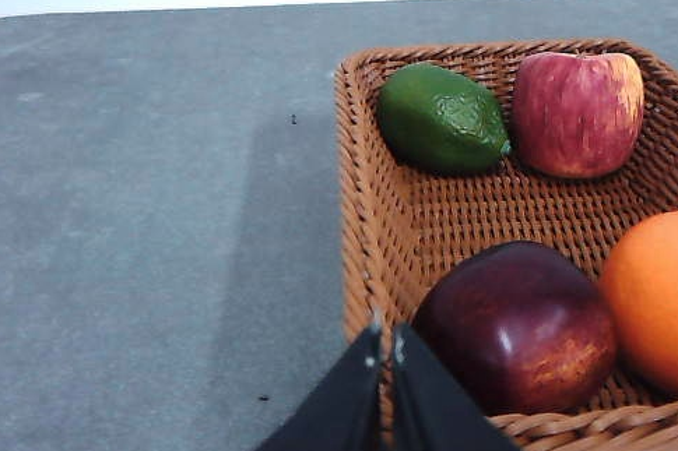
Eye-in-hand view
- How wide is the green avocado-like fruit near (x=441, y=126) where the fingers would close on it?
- 2.3 in
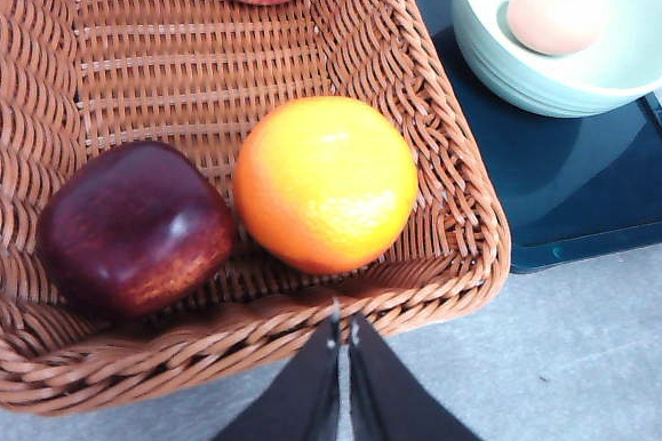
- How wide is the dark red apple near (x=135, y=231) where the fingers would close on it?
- 2.4 in
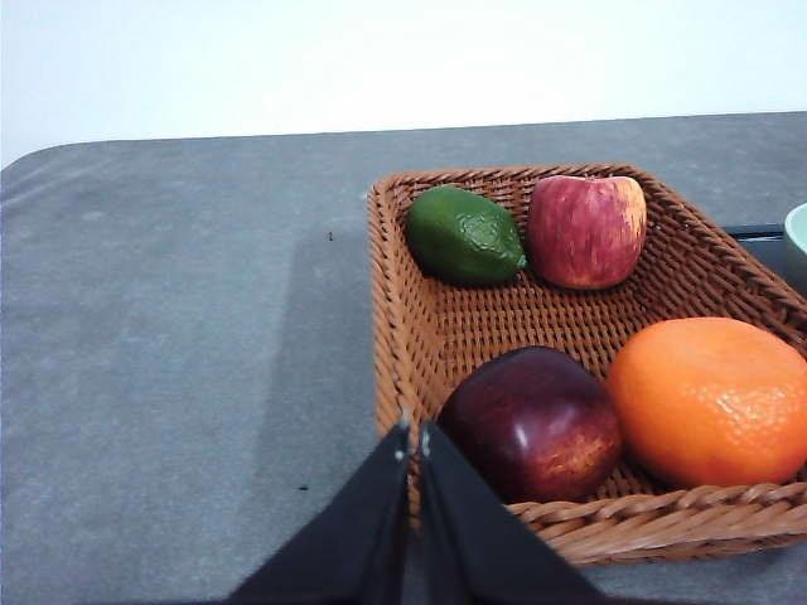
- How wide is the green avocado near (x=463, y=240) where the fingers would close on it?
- 2.8 in
